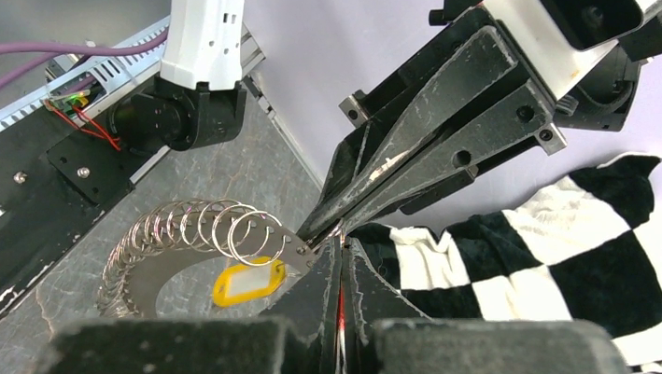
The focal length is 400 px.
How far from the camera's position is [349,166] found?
0.720 ft

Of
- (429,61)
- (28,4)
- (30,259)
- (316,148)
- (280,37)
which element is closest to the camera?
(429,61)

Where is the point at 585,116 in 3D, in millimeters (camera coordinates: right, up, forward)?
(152, 42, 235)

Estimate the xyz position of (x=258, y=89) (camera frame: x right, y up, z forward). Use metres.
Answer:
(-0.128, 0.173, 0.725)

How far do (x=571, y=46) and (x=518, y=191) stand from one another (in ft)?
2.07

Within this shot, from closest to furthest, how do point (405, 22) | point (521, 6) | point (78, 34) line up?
point (521, 6), point (78, 34), point (405, 22)

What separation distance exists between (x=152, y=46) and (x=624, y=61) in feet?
1.52

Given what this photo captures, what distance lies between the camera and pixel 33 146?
15.30 inches

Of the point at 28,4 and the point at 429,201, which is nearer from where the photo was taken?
the point at 429,201

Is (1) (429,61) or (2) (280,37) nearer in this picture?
(1) (429,61)

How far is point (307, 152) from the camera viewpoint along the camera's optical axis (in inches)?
30.94

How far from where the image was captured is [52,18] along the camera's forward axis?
1.431 feet

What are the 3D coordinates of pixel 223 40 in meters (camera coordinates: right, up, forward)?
(-0.098, 0.134, 0.377)

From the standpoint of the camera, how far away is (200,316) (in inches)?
19.58

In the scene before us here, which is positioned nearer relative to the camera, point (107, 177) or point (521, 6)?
point (521, 6)

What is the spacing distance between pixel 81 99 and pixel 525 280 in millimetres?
658

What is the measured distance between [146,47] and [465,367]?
0.53 m

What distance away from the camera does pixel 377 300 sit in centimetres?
8.6

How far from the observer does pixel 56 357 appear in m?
0.03

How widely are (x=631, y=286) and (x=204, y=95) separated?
0.68m

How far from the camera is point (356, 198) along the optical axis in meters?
0.18

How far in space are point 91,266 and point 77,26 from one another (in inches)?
10.32

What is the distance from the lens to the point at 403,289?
66.9 cm
